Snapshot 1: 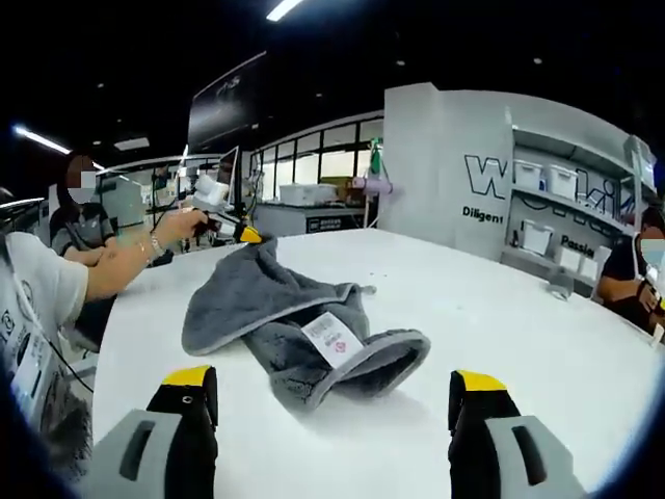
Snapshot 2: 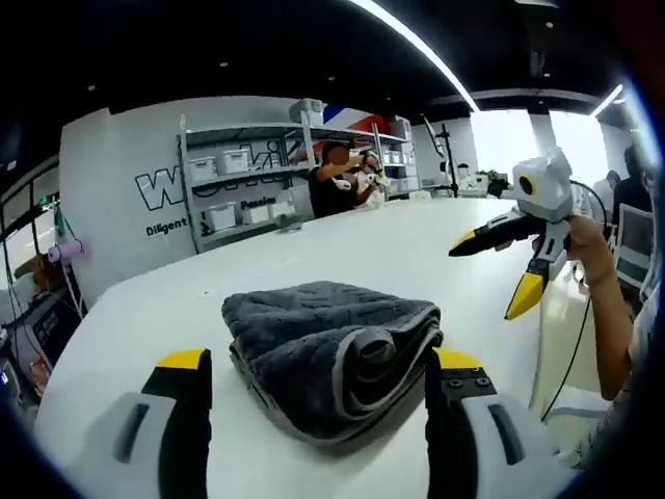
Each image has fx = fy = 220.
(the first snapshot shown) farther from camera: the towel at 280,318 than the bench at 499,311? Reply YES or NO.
NO
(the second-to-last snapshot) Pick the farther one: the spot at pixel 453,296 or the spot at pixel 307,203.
The spot at pixel 307,203
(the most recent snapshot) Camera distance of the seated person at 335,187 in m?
1.586 m
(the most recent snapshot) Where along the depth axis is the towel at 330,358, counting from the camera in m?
0.110 m
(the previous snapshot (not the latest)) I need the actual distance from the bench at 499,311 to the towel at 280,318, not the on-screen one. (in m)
0.441 m
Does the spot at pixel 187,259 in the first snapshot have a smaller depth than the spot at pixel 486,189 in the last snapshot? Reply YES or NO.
YES
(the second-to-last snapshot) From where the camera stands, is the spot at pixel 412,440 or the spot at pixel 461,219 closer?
The spot at pixel 412,440
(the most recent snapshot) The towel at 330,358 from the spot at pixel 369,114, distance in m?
5.318 m
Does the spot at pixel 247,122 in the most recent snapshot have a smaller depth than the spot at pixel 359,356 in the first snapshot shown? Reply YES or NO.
NO
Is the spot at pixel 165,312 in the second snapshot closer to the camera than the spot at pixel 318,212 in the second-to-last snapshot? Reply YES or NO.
YES
